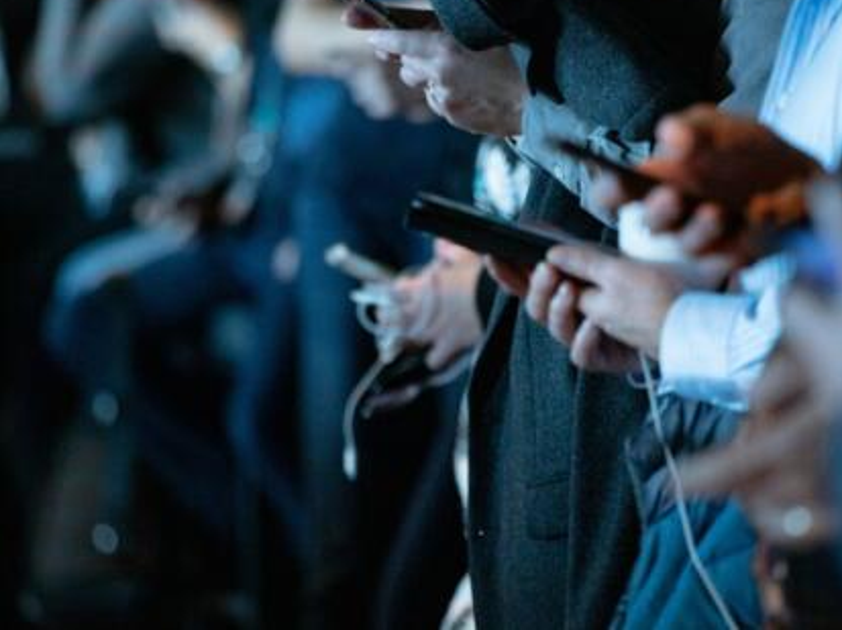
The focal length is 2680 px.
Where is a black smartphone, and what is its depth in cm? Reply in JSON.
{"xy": [482, 229], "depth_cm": 191.5}
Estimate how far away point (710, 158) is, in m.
1.691
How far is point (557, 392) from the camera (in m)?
2.153
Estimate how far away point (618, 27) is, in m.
2.001
